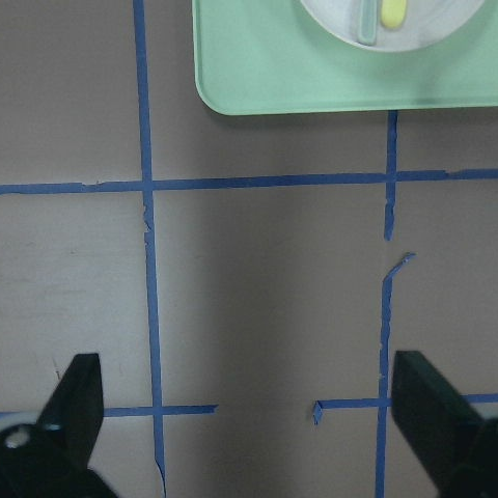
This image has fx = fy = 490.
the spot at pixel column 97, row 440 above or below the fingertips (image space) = below
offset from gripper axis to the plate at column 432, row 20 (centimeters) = right by 18.9, up by 18.7
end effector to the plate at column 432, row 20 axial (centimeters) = 34.6
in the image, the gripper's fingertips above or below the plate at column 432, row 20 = below
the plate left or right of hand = right
